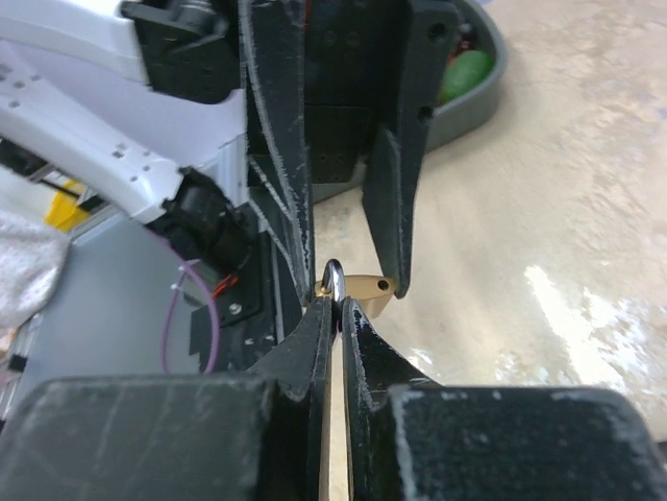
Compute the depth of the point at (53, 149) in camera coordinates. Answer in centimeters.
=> 37.5 centimeters
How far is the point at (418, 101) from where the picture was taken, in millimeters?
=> 174 millimeters
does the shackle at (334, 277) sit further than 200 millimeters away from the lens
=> No
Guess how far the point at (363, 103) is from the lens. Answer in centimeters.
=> 19.5 centimeters
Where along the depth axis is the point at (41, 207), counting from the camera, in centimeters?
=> 279.3 centimeters
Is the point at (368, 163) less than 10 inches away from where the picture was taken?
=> Yes
